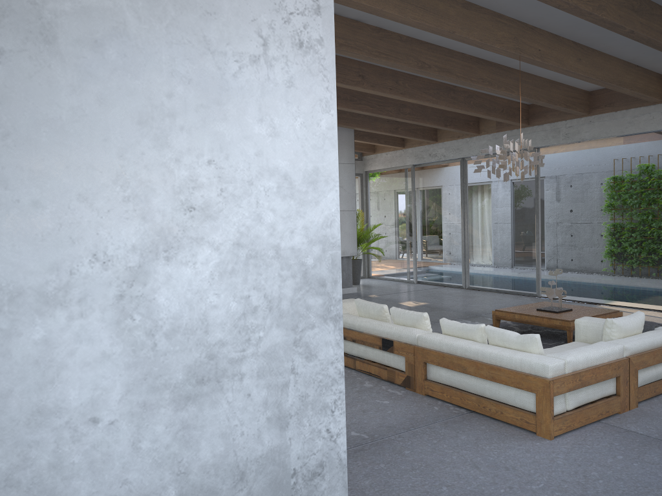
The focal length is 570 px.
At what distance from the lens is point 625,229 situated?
1310 cm

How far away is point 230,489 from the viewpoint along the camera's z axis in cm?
167

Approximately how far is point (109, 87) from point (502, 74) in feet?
25.2

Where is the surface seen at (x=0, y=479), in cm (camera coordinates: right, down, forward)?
(-78, 54, 135)

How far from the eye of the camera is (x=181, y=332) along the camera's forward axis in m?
1.58

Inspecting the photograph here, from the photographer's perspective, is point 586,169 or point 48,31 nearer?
point 48,31

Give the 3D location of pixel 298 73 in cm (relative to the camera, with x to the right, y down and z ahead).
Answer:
(-10, -54, 176)

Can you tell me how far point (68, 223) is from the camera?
1.41 metres

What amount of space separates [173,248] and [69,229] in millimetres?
265

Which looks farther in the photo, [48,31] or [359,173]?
[359,173]

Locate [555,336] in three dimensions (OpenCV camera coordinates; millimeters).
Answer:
(2807, 1106, 7185)

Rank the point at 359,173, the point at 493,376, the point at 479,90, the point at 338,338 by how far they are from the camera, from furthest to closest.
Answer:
the point at 359,173
the point at 479,90
the point at 493,376
the point at 338,338

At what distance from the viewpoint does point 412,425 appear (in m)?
4.29

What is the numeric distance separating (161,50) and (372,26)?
5.86 meters

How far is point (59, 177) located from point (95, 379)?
1.68 ft

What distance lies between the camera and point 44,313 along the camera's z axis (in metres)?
1.39

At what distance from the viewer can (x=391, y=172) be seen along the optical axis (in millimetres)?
13783

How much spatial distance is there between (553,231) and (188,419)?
48.5 ft

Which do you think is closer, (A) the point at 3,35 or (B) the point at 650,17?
(A) the point at 3,35

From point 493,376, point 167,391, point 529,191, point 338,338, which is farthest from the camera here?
point 529,191

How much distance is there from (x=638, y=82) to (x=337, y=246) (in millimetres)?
7831

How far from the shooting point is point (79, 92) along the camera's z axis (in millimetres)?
1419

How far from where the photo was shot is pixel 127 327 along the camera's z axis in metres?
1.50
